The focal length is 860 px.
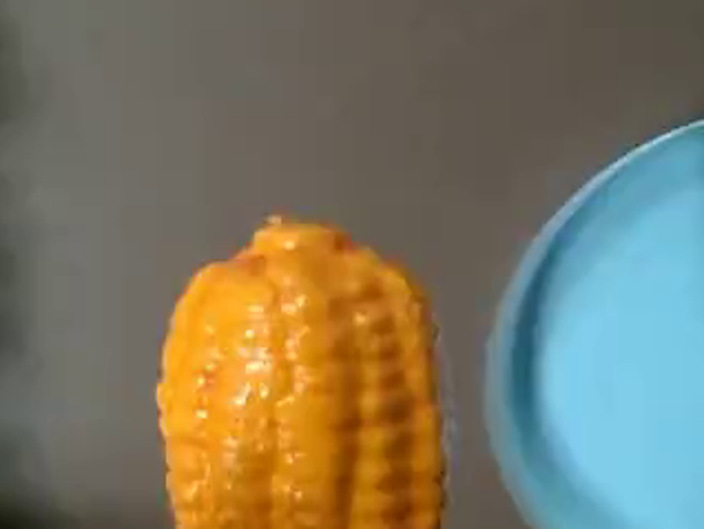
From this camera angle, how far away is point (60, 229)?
12.00 inches

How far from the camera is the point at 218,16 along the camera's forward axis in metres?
0.290

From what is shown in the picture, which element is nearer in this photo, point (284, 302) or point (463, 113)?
point (284, 302)

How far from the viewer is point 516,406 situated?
1.012 feet

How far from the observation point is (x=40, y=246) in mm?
306

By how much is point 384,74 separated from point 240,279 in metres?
0.194

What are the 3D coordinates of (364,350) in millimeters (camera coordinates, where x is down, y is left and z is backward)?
(11, -2, -108)

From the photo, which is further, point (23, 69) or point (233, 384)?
point (23, 69)

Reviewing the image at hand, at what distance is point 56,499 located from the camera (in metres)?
0.324

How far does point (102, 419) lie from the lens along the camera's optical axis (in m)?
0.318

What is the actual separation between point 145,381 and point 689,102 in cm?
21.5

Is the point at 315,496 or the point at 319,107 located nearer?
the point at 315,496

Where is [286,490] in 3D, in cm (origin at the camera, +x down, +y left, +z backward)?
(2.8, 0.8, -10.5)

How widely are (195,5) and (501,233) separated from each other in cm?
12.8

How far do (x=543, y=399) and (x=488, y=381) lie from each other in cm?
2.2

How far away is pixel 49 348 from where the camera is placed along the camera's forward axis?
31.3 cm

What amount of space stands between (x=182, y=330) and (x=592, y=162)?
0.213 meters

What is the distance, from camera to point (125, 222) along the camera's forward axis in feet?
0.997

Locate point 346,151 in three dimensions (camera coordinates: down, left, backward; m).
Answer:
(-0.038, 0.002, -0.297)

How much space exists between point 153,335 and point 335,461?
21.8 centimetres

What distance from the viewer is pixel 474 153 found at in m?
0.296
